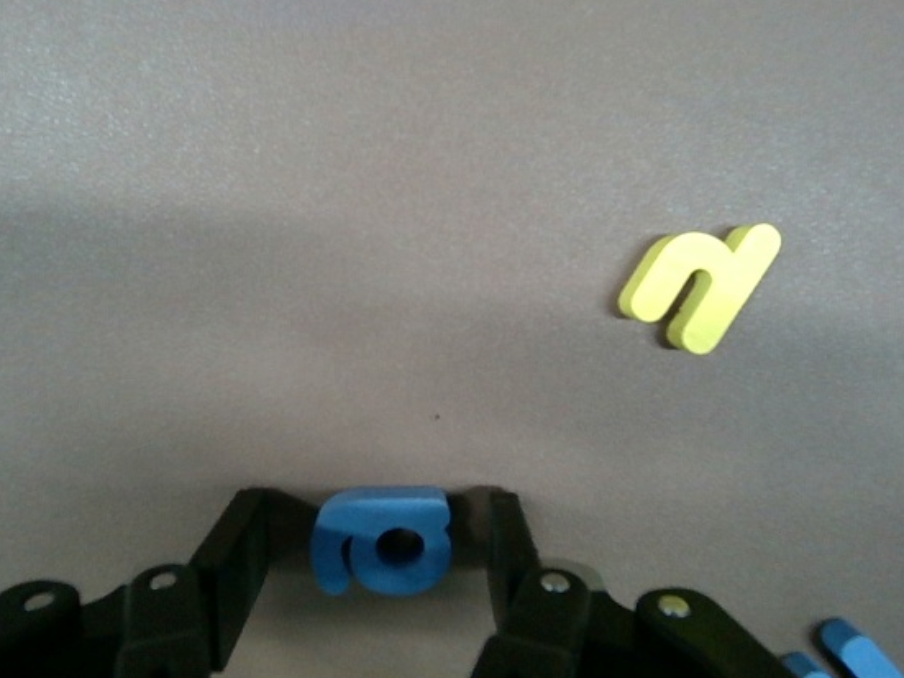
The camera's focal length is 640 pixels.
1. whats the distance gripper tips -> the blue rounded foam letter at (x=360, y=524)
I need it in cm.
2.0
